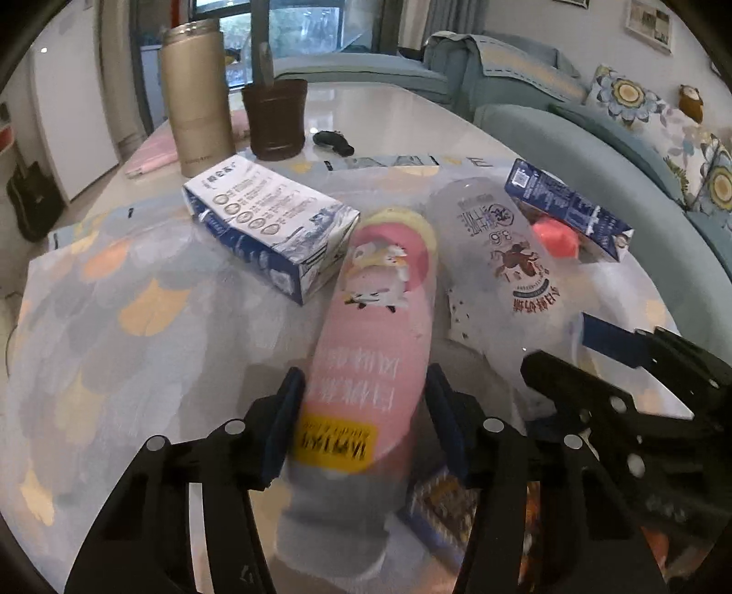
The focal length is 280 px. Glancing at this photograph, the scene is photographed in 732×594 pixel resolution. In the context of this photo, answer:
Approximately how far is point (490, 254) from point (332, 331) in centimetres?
8.9

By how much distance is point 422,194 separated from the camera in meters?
0.246

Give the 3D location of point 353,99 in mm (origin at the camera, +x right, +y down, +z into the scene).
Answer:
(-28, -452, 507)

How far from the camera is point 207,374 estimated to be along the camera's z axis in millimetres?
129

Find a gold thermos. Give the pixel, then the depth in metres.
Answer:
(199, 95), 0.181 metres

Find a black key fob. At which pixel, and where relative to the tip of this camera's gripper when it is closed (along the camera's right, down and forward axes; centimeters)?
(334, 141), offset (-3.8, -23.3, 17.3)

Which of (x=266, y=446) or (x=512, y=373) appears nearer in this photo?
(x=266, y=446)

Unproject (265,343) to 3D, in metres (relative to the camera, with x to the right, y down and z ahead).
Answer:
(-0.054, 0.022, 0.144)

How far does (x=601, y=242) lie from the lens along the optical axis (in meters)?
0.179

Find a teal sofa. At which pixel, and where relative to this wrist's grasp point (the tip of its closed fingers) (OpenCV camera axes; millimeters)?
(572, 136), offset (603, -519, 415)

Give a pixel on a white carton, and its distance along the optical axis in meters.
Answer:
[270,223], 0.152 meters

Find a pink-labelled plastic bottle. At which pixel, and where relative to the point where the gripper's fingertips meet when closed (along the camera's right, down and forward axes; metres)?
[375,328], offset (0.004, -0.025, -0.027)

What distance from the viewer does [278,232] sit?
148 mm

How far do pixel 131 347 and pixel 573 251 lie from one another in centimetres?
34.0

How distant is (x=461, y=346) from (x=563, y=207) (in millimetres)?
168

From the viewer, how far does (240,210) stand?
0.521 feet

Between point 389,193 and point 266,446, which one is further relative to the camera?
point 389,193

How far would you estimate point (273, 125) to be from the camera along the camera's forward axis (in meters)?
0.251

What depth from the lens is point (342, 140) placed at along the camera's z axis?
0.307 meters

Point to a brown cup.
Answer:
(275, 118)

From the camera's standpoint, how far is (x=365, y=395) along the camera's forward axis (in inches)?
3.49

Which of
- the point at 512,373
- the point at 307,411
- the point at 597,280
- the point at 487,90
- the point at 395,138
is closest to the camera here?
the point at 307,411

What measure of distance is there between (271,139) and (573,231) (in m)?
0.320
